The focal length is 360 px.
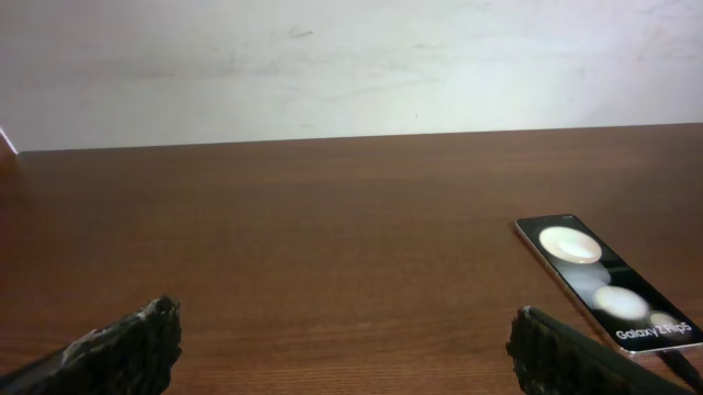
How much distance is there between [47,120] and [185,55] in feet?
0.89

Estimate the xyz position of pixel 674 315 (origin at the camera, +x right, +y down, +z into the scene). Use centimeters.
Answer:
(26.1, 9.5, 28.6)

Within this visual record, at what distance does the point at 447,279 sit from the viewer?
1.108 feet

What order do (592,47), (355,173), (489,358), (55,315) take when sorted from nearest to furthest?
1. (489,358)
2. (55,315)
3. (355,173)
4. (592,47)

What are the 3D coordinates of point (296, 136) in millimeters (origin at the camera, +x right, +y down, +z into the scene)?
(-98, -108, 621)

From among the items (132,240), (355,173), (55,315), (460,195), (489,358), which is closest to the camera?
(489,358)

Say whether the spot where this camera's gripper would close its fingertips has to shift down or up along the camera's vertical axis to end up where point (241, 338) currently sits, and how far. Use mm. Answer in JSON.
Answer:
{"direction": "down", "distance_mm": 81}

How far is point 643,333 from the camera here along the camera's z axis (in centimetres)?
27.2

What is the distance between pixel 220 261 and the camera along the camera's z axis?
36.9 cm

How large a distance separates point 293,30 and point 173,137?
0.28 m

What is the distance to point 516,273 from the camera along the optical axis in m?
0.34

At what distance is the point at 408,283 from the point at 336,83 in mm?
365

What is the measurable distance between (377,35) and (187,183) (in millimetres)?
356

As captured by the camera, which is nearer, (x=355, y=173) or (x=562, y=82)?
(x=355, y=173)

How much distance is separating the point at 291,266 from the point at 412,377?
15.9 cm

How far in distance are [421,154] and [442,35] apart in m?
0.18

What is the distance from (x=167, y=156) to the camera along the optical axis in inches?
23.11

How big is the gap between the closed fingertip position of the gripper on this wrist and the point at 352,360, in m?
0.20

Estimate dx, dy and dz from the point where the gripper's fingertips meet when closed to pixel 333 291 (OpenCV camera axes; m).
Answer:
(-0.017, 0.052, 0.235)

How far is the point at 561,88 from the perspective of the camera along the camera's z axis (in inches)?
23.15

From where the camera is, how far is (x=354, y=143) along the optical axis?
60.6cm

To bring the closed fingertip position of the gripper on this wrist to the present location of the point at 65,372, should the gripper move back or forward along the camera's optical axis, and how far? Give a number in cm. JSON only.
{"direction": "back", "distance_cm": 3.6}

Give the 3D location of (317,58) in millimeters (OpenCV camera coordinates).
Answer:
(-53, -217, 553)

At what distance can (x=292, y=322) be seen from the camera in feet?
0.99

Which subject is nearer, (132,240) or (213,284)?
(213,284)

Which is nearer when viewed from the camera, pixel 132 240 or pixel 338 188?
pixel 132 240

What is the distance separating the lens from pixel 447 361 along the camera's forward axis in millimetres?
267
